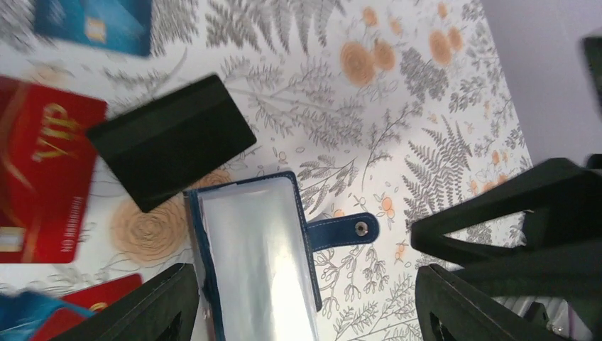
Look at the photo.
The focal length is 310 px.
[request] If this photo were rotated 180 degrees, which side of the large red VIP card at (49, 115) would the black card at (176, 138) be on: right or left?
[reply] left
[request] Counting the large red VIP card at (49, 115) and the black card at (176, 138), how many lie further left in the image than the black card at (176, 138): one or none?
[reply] one
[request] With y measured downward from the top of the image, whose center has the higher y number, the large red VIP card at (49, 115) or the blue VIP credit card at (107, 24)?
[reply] the large red VIP card
